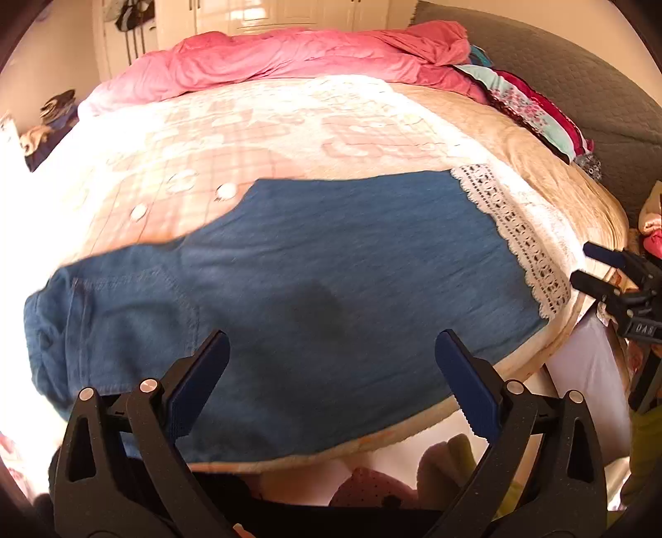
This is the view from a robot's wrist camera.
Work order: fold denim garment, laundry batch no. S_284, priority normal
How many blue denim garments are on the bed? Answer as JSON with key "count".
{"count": 1}
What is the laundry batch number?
S_284
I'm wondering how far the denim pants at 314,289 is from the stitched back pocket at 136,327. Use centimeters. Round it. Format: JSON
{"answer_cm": 13}
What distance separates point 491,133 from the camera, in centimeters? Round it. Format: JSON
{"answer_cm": 49}
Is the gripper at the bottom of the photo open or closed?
The gripper is open.
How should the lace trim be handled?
Gently, without pulling or snagging it.
